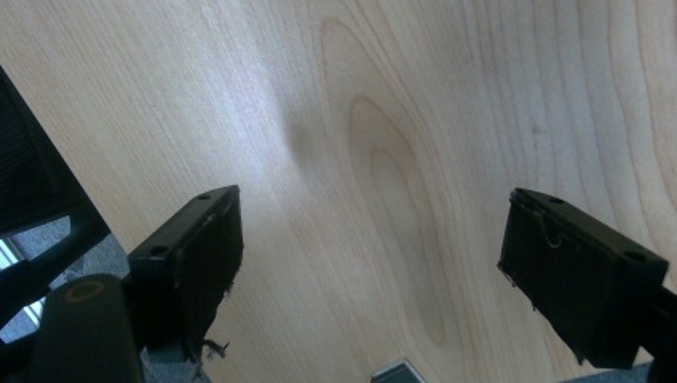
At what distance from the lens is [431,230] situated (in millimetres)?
150

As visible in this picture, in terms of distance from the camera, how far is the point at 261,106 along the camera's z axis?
135 mm

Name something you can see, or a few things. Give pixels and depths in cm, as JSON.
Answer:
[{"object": "bare worktop", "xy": [384, 120], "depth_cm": 13.5}]

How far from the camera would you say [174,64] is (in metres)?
0.131

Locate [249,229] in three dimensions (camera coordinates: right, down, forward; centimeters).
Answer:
(-3.9, 1.7, 15.2)

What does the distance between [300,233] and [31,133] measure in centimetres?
18.3

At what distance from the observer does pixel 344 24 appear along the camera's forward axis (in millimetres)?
124

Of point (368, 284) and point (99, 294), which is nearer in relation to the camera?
point (99, 294)

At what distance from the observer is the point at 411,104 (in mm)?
132

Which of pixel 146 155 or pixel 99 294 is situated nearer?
pixel 99 294

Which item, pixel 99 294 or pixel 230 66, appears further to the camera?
pixel 230 66

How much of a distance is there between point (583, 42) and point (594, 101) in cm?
2.2

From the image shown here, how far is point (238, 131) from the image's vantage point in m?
0.138

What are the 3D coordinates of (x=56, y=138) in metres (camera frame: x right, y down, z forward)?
(-0.115, -0.022, 0.141)

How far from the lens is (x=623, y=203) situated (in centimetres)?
14.3

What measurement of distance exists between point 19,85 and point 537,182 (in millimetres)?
210

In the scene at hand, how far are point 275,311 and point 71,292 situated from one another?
0.114 meters

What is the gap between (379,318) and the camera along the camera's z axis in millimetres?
166
